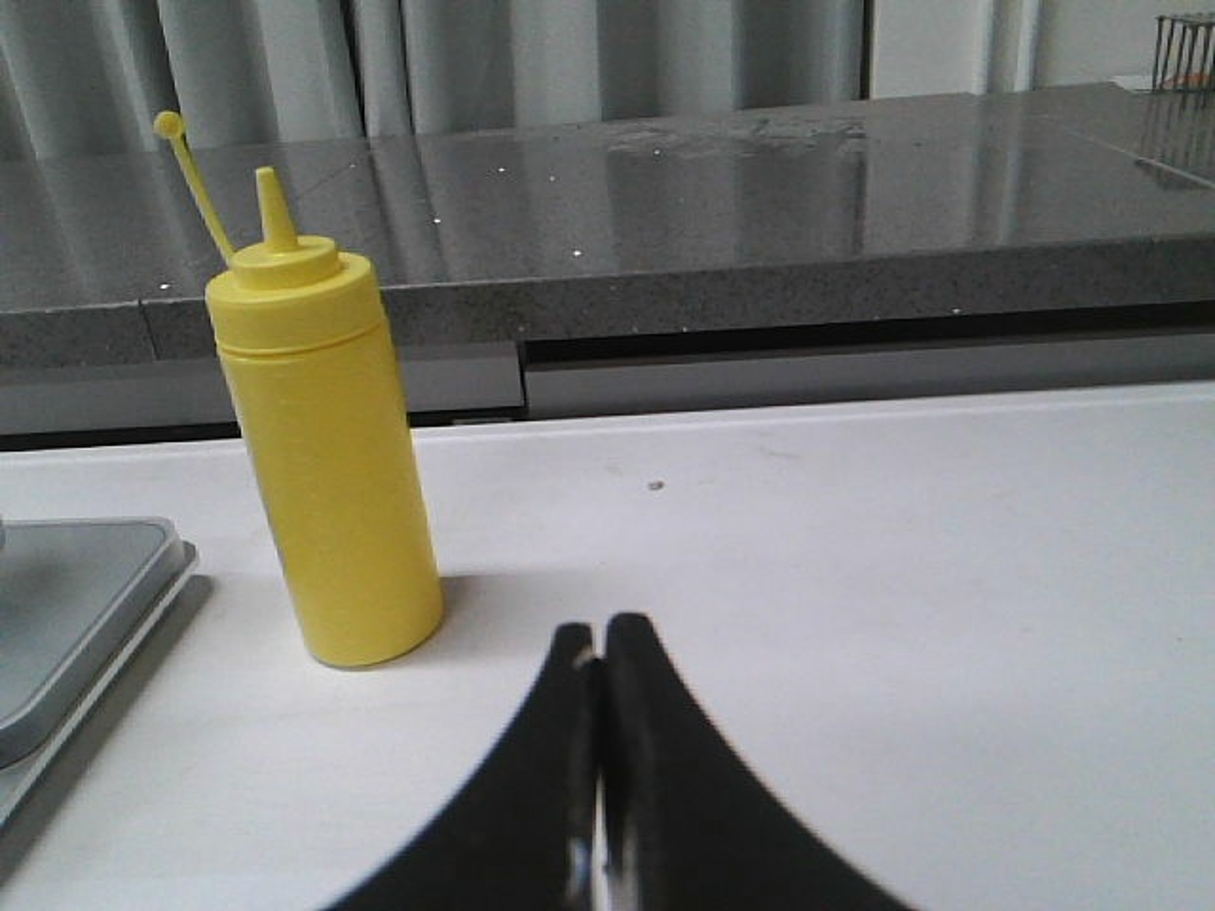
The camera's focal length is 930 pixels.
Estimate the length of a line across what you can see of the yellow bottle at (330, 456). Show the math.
Actual size ≈ 20.1 cm
Edge pixels: (262, 169), (380, 662)
Size in pixels = √((380 − 262)² + (662 − 169)²) = 507 px
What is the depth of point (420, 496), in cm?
39.5
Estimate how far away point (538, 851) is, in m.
0.07
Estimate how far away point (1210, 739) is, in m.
0.33
